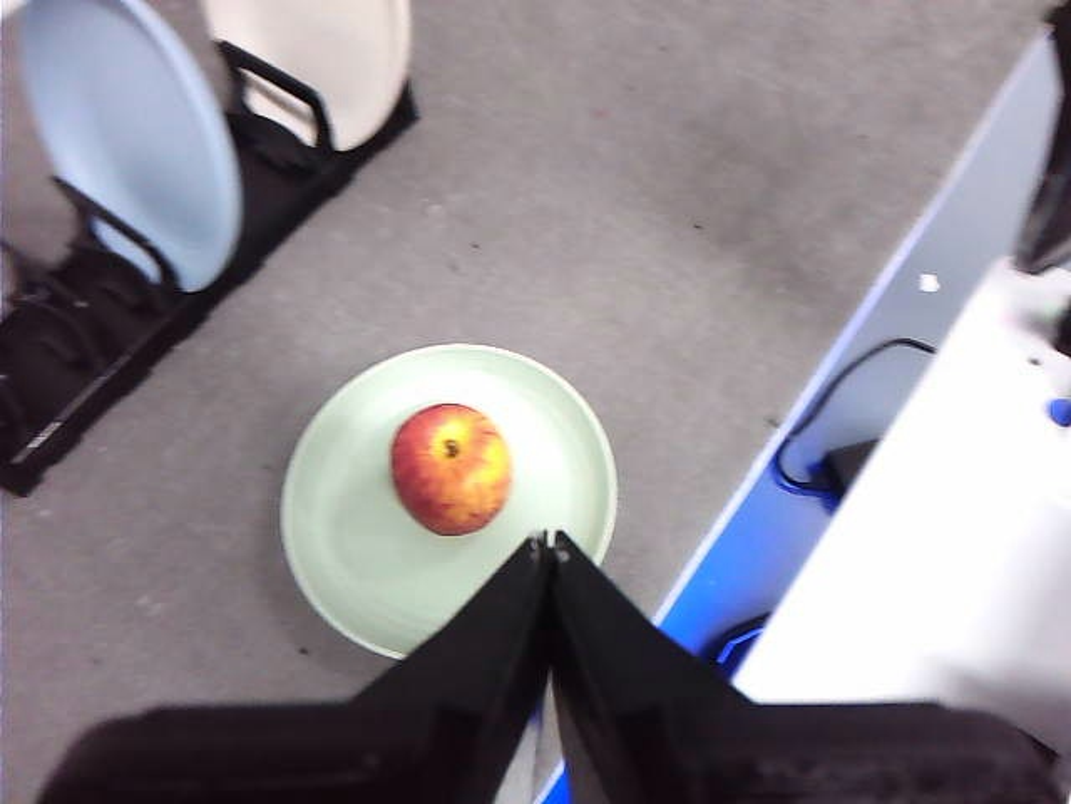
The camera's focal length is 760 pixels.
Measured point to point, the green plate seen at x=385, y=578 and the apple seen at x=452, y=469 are 9.5 cm apart.
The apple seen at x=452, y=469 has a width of 6.7 cm.
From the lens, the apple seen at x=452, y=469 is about 41.4 cm away.
